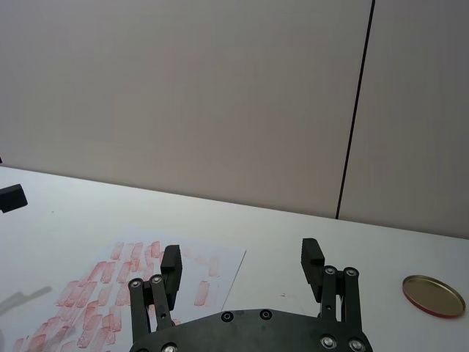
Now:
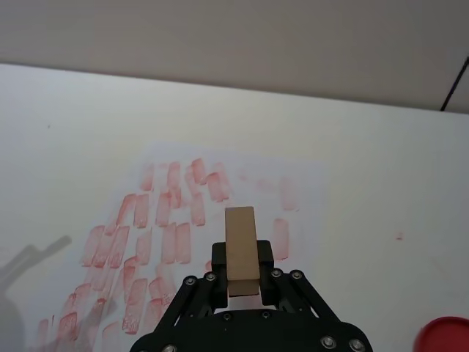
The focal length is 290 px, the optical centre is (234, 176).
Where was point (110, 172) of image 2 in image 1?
[91, 246]
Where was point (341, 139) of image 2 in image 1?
[258, 234]
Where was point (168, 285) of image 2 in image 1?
[116, 319]
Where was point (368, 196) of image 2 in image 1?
[267, 269]
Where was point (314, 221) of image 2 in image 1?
[227, 283]
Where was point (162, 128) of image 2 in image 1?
[135, 220]
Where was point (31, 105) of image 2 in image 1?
[42, 199]
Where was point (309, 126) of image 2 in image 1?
[238, 225]
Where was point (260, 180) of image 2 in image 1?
[196, 256]
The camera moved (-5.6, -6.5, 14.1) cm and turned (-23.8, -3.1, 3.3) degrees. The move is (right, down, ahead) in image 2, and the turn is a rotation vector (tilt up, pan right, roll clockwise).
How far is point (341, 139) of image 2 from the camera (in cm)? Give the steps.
Match in image 1: (258, 234)
Lens distortion: small
Corrected for the turn = (258, 234) rotated by (23.8, 3.1, -3.3) degrees = (274, 110)
Disparity in x = 274 - 341 = -67 px
Pixels from centre = 274 - 234 = 40 px
Depth = (focal length * move right - pixels from centre * move ahead) / disparity = (290 * (-5.6) - 40 * 14.1) / (-67) = (-1624 - 564) / (-67) = -2188 / (-67) = 32.7 cm
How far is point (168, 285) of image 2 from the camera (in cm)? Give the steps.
Match in image 1: (116, 319)
Lens distortion: small
Corrected for the turn = (116, 319) rotated by (23.8, 3.1, -3.3) degrees = (149, 192)
Disparity in y = 192 - 285 = -93 px
Pixels from centre = 192 - 176 = 16 px
Depth = (focal length * move down - pixels from centre * move ahead) / disparity = (290 * (-6.5) - 16 * 14.1) / (-93) = (-1885 - 225.6) / (-93) = -2110.6 / (-93) = 22.7 cm
